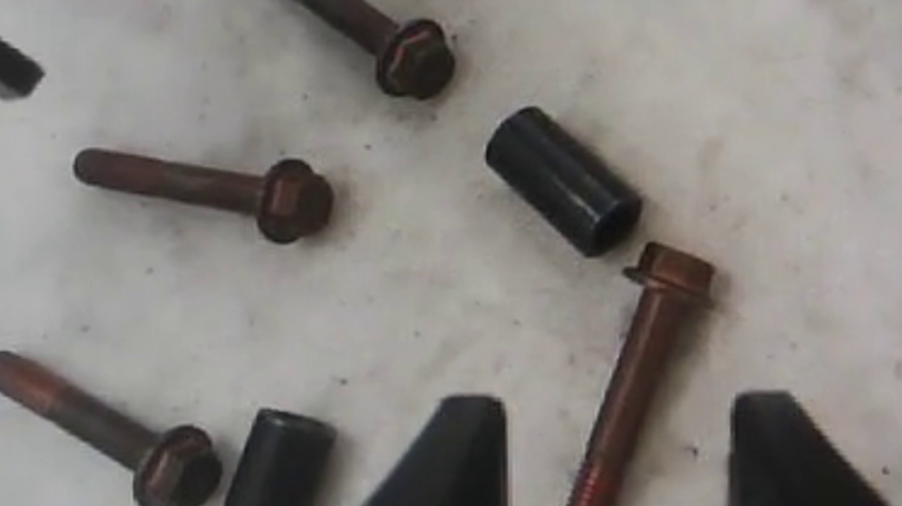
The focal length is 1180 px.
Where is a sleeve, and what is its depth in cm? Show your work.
Position in the image: (564, 180)
Edges: (502, 121), (625, 238)
Span in pixels = sqrt((625 - 502)^2 + (238 - 121)^2) = 170 px
True span ≈ 3.7 cm
Depth = focal length * true span / span in pixels = 1180 * 3.7 / 170 = 25.7 cm
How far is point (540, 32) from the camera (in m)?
0.28
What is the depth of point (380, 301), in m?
0.27
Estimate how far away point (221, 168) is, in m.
0.30
